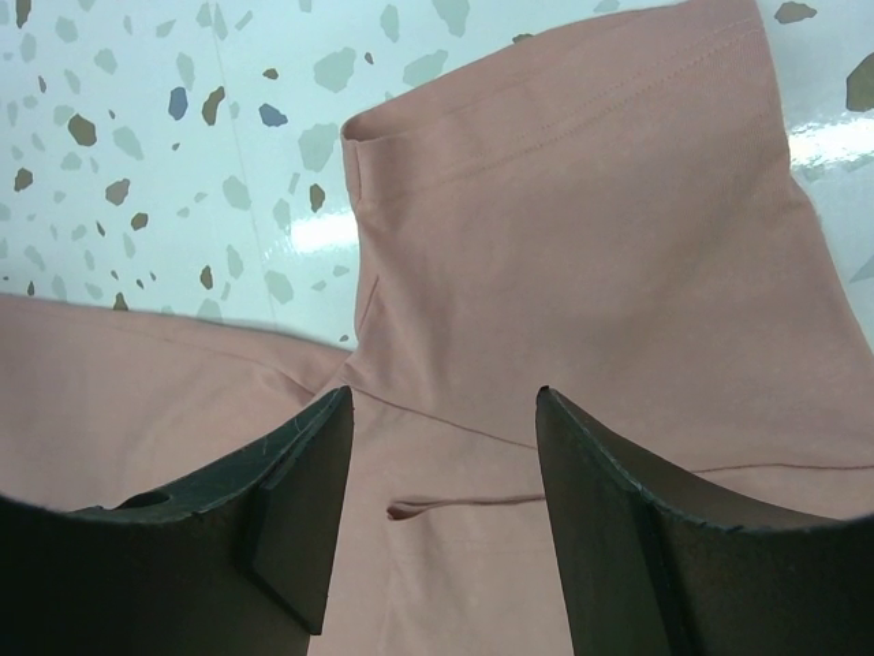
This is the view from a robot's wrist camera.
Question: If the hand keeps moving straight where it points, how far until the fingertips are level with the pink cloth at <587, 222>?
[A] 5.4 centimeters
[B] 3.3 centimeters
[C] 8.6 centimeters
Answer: C

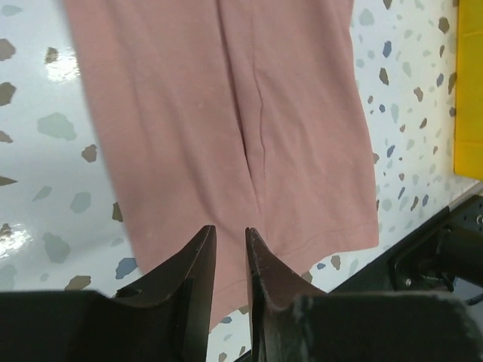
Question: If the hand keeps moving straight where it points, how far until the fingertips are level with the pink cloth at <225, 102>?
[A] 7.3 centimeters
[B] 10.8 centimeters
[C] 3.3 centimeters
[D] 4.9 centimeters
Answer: B

